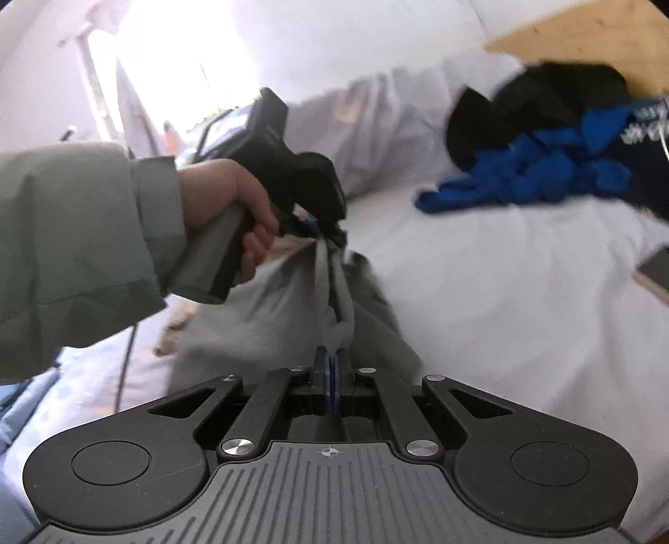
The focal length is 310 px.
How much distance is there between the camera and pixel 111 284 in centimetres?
12.2

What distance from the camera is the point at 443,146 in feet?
2.22

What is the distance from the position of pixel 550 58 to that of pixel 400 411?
3.747 feet

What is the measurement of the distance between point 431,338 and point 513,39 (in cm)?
122.0

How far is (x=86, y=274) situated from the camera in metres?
0.11

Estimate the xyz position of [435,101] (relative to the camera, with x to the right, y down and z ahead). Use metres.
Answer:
(0.265, -0.445, 0.670)

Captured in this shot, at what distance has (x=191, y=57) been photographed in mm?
1171

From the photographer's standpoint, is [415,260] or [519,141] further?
[519,141]

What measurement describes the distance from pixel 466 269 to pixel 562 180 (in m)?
0.24

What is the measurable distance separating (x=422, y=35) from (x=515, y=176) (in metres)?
1.07

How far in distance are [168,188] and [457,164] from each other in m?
0.67

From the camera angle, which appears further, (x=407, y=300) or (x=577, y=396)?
(x=407, y=300)

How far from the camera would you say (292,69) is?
1157 millimetres

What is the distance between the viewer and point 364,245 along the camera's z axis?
48.8cm

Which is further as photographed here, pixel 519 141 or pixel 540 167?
pixel 519 141

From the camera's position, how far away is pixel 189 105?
1302 millimetres

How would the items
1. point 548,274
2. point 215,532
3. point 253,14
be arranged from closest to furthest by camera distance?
point 215,532
point 548,274
point 253,14

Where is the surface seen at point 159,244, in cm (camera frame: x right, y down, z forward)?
(-9.2, -1.9, 15.3)

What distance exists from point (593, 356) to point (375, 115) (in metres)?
0.73

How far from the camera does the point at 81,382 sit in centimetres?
44.2

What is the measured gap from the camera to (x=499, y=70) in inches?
23.71

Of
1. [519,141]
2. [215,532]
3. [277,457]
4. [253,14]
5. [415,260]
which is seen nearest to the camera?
[215,532]

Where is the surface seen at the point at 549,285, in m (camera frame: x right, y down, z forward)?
(0.202, 0.005, 0.240)
